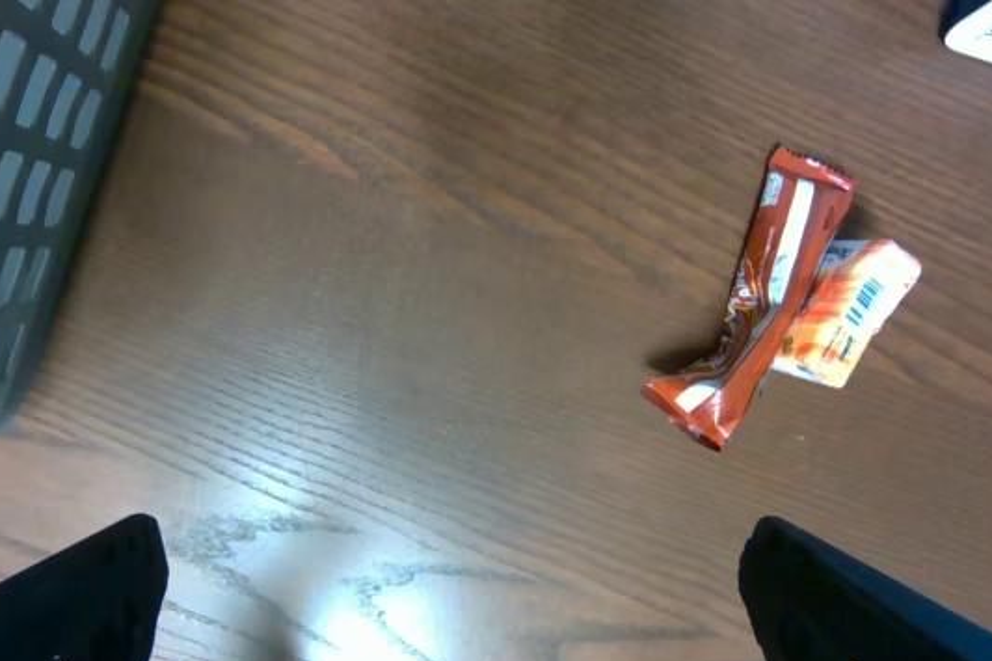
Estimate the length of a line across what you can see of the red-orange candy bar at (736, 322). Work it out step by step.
Actual size ≈ 17.1 cm
Opposite edges: (679, 426), (824, 166)
Size in pixels = √((824 − 679)² + (426 − 166)²) = 298 px
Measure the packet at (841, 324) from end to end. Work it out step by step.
Actual size ≈ 7.6 cm
Opposite edges: (814, 380), (884, 240)
Size in pixels = √((884 − 814)² + (380 − 240)²) = 157 px
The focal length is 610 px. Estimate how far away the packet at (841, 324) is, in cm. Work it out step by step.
Depth = focal length × actual size ÷ size in pixels = 610 × 7.6 ÷ 157 = 29.5 cm
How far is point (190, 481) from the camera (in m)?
0.331
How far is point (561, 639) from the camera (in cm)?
35.5
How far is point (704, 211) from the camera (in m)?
0.340
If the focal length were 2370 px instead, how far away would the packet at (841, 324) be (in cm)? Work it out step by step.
Depth = focal length × actual size ÷ size in pixels = 2370 × 7.6 ÷ 157 = 114.7 cm
